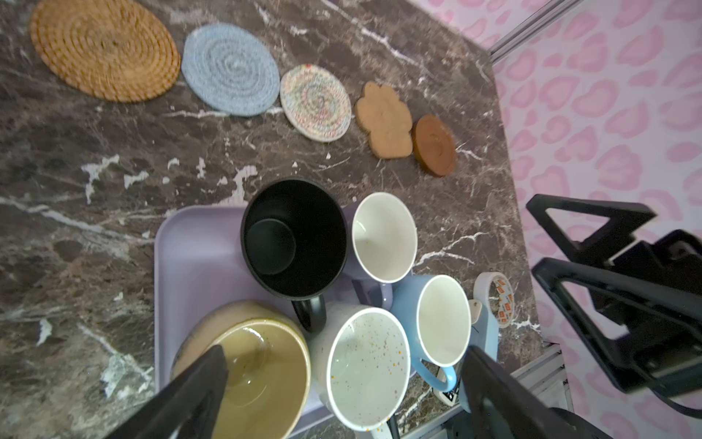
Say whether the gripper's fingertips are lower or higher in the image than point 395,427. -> higher
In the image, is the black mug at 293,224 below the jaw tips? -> no
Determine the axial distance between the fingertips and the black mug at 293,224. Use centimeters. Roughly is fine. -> 18
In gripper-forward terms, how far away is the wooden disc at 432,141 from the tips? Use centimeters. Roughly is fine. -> 40
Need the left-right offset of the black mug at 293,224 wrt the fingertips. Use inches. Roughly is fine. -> left 2
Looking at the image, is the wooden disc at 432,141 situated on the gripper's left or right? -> right
